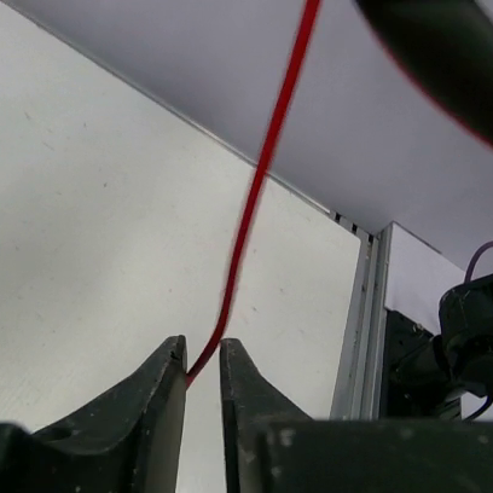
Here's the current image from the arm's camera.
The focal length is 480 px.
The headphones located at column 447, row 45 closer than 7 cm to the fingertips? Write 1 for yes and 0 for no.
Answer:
0
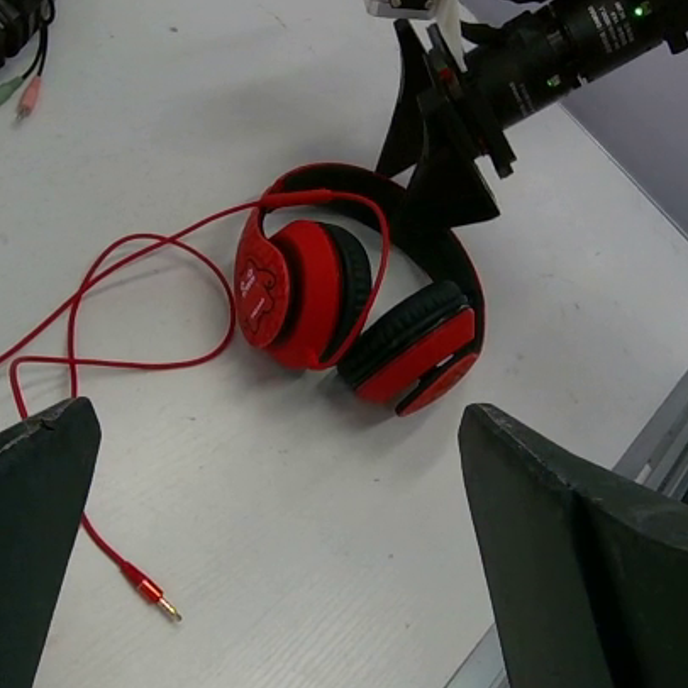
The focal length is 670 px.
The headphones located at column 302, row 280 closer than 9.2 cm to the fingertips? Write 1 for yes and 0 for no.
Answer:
0
